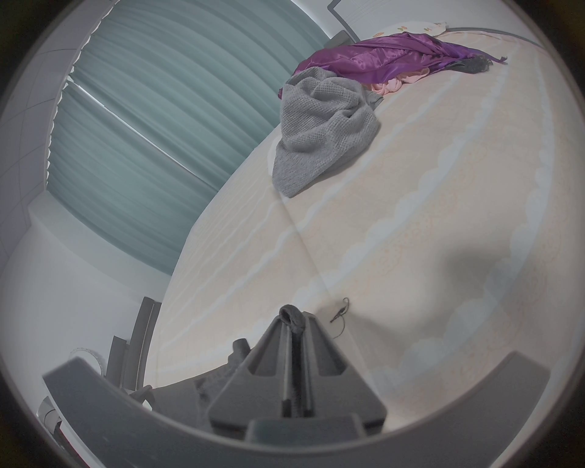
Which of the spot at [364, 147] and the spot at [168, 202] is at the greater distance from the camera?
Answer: the spot at [168, 202]
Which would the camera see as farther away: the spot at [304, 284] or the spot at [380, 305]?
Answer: the spot at [304, 284]
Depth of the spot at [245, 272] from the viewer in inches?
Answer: about 8.4 in
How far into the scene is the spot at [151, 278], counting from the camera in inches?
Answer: about 70.0 in
